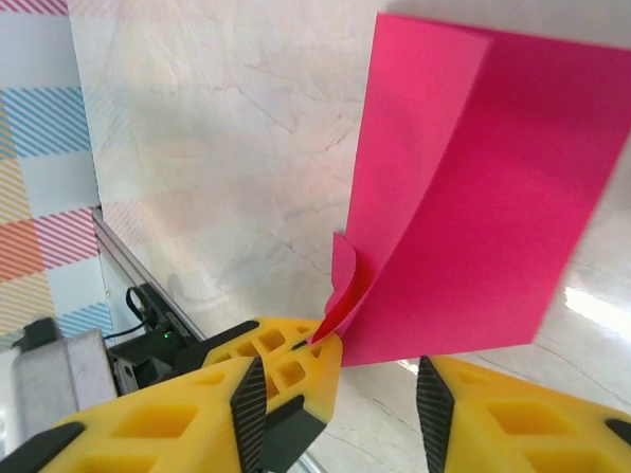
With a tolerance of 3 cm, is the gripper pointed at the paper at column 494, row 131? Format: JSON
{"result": false}
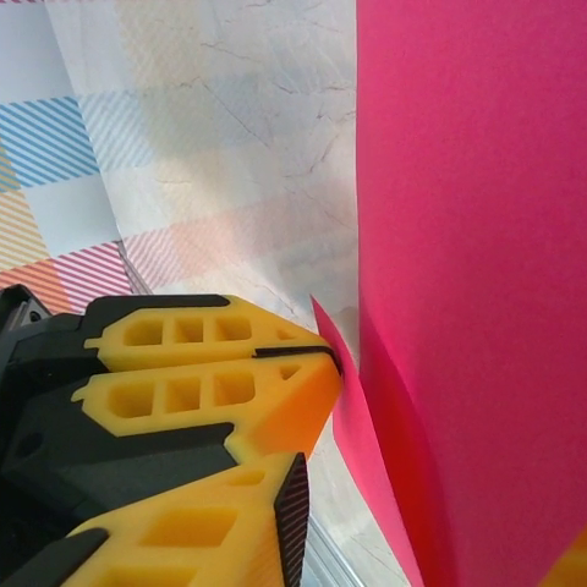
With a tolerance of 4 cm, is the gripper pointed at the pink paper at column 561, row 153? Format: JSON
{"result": false}
